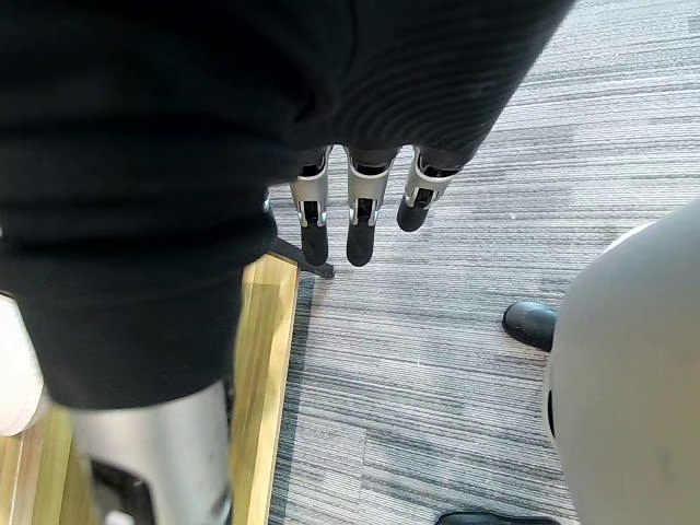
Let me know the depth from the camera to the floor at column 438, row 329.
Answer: The floor at column 438, row 329 sits about 547mm away.
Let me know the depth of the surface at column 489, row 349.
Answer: The surface at column 489, row 349 sits about 515mm away.
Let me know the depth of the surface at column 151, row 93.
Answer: The surface at column 151, row 93 sits about 36mm away.
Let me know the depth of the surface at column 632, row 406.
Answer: The surface at column 632, row 406 sits about 96mm away.
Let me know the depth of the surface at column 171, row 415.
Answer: The surface at column 171, row 415 sits about 55mm away.
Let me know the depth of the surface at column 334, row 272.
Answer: The surface at column 334, row 272 sits about 632mm away.
